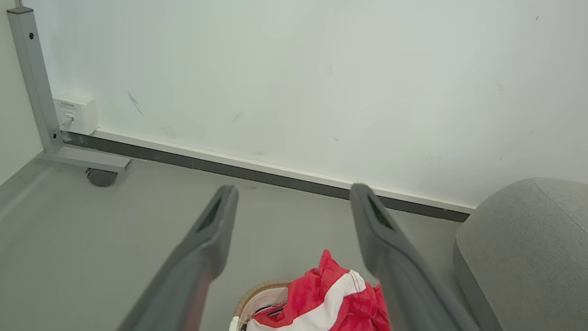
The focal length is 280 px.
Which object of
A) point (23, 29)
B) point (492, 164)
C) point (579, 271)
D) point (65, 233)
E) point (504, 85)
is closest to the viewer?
point (579, 271)

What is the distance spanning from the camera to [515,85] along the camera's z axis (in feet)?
2.25

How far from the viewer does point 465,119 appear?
73.9 cm

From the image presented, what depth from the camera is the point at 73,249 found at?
1.791 feet

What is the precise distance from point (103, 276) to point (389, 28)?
0.78 meters

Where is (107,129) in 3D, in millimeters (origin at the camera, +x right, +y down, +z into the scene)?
(-521, -101, 763)

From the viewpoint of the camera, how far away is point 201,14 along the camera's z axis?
1.997ft

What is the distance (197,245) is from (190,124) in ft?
2.42

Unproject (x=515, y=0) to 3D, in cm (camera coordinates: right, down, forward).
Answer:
(47.0, -35.0, 58.4)

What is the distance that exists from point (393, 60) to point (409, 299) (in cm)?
68.8

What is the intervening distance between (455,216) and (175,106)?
0.92 m

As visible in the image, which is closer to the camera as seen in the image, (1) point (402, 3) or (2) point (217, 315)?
(2) point (217, 315)

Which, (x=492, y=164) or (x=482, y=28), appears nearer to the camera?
(x=482, y=28)

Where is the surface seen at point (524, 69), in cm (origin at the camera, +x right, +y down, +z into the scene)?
(55.1, -22.9, 66.4)

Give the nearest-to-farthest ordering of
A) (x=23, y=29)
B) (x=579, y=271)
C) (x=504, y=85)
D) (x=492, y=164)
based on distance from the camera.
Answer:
1. (x=579, y=271)
2. (x=23, y=29)
3. (x=504, y=85)
4. (x=492, y=164)

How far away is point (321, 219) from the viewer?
79.7 centimetres

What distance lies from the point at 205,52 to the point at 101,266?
512 mm

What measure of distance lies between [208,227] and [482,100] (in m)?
0.82

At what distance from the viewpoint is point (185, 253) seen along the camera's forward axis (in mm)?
76

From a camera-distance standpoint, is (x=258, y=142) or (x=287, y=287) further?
(x=258, y=142)

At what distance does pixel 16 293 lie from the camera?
0.45m

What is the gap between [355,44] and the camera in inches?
25.24

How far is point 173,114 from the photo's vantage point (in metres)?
0.74
